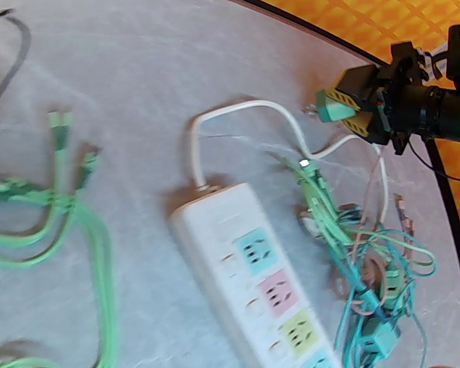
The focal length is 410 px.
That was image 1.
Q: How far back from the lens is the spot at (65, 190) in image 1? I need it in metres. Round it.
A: 0.30 m
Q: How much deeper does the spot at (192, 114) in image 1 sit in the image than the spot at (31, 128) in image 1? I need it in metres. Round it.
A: 0.10 m
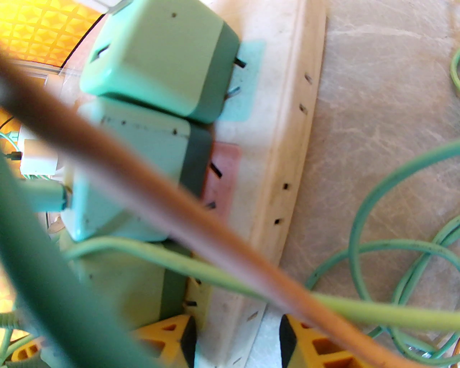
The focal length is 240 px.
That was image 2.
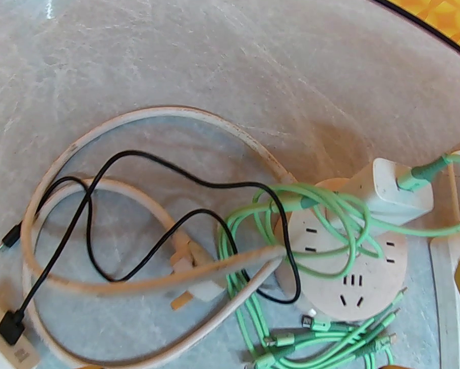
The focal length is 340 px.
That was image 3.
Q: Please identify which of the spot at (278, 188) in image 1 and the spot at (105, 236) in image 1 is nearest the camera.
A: the spot at (105, 236) in image 1
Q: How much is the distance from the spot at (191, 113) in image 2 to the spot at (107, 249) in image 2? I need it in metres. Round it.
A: 0.05 m
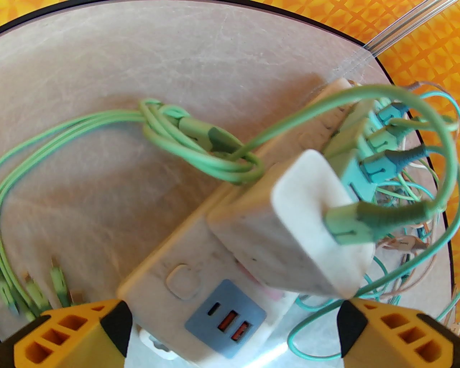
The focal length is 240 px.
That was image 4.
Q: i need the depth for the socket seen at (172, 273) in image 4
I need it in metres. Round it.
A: 0.10 m
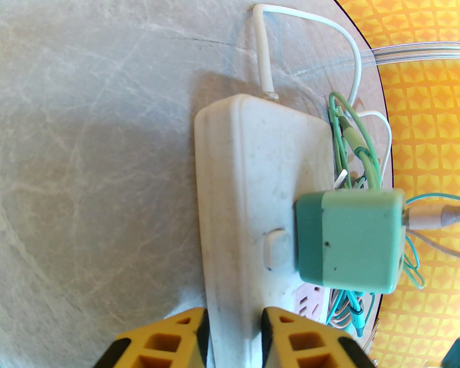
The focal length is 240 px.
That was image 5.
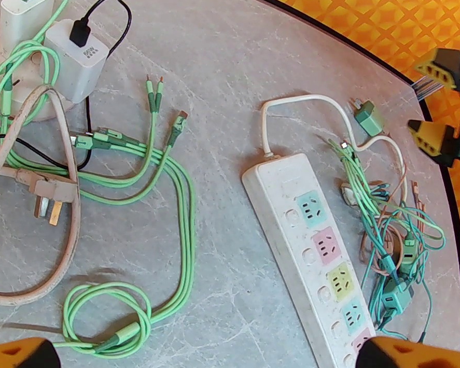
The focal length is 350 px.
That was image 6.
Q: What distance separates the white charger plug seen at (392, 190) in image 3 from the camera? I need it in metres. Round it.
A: 0.18 m
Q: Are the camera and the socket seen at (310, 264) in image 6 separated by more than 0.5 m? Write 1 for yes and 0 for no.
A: 0
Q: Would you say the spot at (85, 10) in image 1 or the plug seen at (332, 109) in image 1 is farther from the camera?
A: the plug seen at (332, 109) in image 1
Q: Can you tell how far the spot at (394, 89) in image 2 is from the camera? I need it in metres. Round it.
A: 0.07 m
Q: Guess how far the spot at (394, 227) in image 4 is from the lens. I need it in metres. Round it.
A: 0.06 m
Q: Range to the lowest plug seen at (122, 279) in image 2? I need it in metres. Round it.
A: 0.07 m
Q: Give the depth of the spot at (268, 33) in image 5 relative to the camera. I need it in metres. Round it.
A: 0.14 m
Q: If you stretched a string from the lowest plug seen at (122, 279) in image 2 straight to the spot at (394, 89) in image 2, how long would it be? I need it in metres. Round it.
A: 0.13 m
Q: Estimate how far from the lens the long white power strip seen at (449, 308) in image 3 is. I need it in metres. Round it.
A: 0.24 m
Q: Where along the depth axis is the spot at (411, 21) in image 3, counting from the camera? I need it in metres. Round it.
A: 0.40 m
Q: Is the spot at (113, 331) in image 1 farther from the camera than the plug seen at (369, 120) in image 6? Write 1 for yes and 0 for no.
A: 0
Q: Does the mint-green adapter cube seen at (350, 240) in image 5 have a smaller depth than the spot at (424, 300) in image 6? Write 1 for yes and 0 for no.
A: 1
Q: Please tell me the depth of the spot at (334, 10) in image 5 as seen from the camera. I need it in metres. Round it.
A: 0.25 m
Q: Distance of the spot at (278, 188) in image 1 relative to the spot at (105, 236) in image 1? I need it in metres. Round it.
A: 0.20 m
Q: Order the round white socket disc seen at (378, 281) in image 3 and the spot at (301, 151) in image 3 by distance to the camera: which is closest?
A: the round white socket disc seen at (378, 281) in image 3
